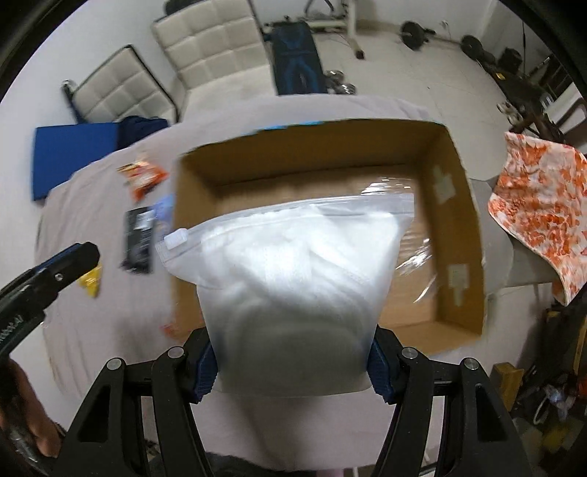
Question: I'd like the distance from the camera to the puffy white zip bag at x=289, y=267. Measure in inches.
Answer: Around 3.2 in

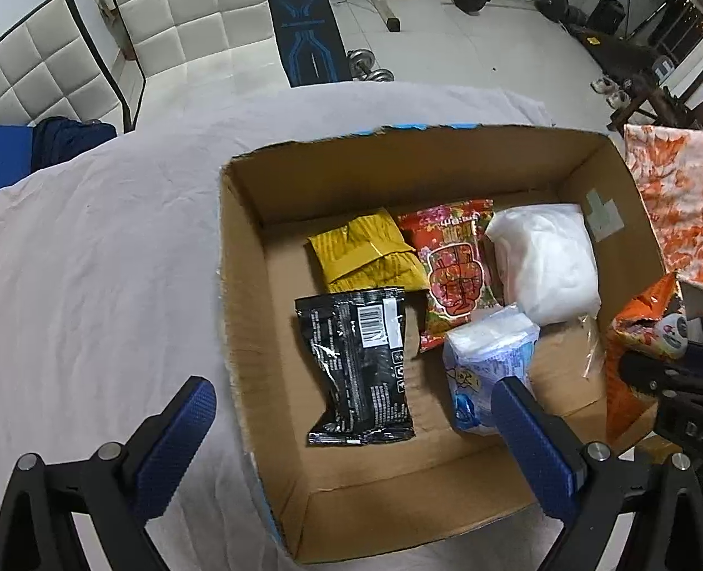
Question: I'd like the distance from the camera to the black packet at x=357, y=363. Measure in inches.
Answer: Around 9.5 in

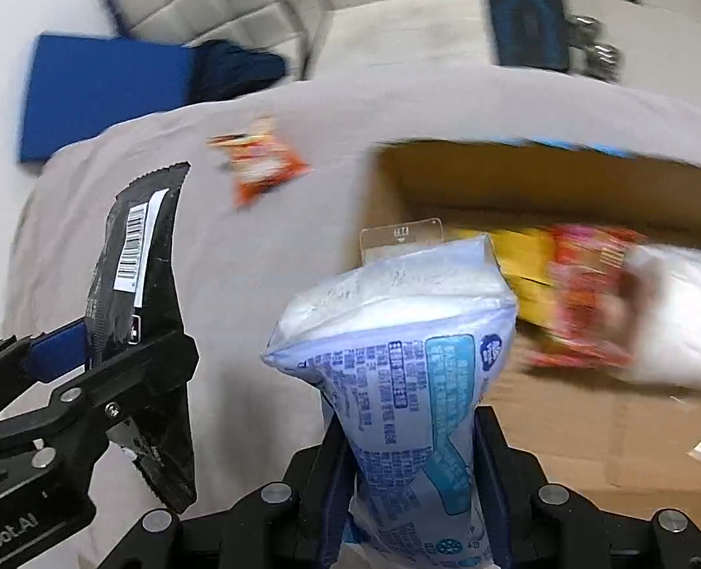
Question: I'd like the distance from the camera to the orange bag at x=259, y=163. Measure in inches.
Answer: Around 15.8 in

